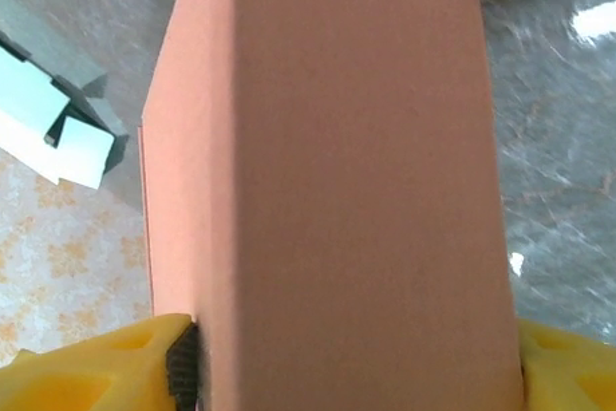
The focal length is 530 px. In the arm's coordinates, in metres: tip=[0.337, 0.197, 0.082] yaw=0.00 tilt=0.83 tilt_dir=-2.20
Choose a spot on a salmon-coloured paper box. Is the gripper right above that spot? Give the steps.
Salmon-coloured paper box: at (326, 212)
Spot straight below the gripper: (495, 85)
Error right in the picture ~ -0.007 m
Error up in the picture ~ 0.038 m (measured in the arm's xy plane; from this camera angle, the point appears below the landing spot)
Picture right, in the arm's axes = (cos(yaw), sin(yaw)) = (cos(0.00), sin(0.00)) = (1.000, 0.000)
Picture up, in the arm's axes = (-sin(yaw), cos(yaw)) = (0.000, 1.000)
Move = error right * picture right + error up * picture up = -0.007 * (1.000, 0.000) + 0.038 * (0.000, 1.000) = (-0.007, 0.038) m
New position = tip + move = (0.337, 0.197) + (-0.007, 0.038) = (0.330, 0.235) m
Length of the move = sqrt((-0.007)**2 + 0.038**2) = 0.039 m
Lined up (within 0.02 m)? 0.039 >= 0.02, so no
